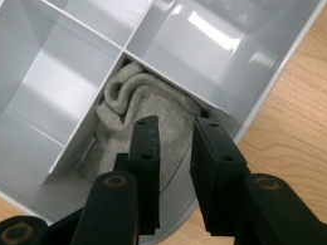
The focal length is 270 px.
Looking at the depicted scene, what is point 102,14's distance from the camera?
0.595 feet

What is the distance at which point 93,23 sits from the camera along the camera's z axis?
18.1 centimetres

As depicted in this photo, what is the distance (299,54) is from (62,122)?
166 millimetres

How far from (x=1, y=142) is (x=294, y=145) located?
0.18 metres

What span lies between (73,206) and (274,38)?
0.13m

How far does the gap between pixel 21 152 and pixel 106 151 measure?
1.82 inches

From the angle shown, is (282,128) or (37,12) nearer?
(37,12)

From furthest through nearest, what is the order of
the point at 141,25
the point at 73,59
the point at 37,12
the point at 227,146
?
the point at 73,59 → the point at 37,12 → the point at 141,25 → the point at 227,146

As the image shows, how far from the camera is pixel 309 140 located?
188 mm

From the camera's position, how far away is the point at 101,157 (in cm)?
16.4

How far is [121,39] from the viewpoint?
18.2 centimetres

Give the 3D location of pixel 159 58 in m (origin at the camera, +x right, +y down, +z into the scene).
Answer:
(-0.003, -0.042, 0.183)

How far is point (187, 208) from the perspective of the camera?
0.09 meters

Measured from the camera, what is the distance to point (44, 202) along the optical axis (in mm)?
116

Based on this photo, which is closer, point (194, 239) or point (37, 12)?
point (37, 12)

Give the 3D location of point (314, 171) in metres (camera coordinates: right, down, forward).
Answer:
(0.102, 0.034, 0.189)

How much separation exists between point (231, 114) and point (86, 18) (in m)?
0.12

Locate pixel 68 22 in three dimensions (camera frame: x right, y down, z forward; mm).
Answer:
(-52, -55, 149)

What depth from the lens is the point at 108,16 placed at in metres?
0.18

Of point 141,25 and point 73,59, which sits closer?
point 141,25

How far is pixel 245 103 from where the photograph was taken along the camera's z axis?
120 millimetres

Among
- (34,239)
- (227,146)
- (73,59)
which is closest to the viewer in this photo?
(34,239)

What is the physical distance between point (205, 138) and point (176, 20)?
0.12 metres
